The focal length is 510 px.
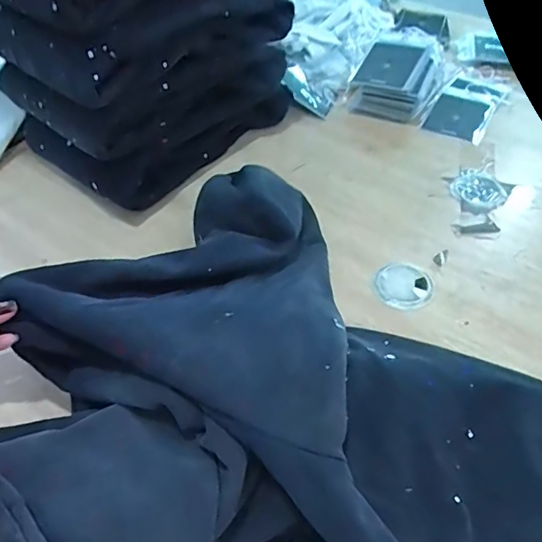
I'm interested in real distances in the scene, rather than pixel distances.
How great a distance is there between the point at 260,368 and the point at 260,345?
0.02 m

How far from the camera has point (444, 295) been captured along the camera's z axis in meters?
0.55

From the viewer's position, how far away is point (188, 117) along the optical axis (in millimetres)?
629

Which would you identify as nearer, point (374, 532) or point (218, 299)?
point (374, 532)

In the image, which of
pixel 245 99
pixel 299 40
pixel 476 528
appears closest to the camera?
pixel 476 528

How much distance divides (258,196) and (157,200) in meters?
0.17

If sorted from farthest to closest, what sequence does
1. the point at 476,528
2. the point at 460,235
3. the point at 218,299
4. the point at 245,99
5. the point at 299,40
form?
the point at 299,40
the point at 245,99
the point at 460,235
the point at 218,299
the point at 476,528

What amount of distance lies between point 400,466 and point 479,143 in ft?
1.68

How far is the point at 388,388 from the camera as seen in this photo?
0.38 meters

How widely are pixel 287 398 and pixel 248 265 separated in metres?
0.18

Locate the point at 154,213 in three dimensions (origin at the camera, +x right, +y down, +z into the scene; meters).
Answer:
(-0.149, -0.073, 0.650)

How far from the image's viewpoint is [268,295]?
1.521 ft

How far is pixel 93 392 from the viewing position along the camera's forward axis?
0.41 m

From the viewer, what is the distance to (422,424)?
0.38 meters

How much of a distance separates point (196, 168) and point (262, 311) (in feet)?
1.05

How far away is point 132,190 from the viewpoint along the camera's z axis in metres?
0.62

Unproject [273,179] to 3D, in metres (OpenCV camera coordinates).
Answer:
(0.003, -0.106, 0.588)

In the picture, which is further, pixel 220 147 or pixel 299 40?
pixel 299 40

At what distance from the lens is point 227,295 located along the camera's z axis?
0.47 meters

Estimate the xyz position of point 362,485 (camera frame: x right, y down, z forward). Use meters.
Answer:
(0.066, 0.155, 0.368)

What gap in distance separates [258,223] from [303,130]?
273 mm

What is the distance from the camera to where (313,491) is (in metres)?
0.34

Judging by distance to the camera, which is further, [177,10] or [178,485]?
[177,10]
